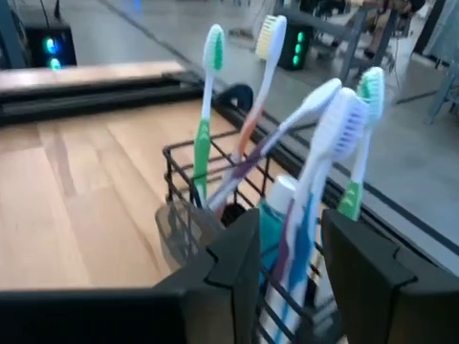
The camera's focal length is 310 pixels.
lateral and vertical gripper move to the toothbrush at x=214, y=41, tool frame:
5 cm left / 6 cm up
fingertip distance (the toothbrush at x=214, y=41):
15 cm
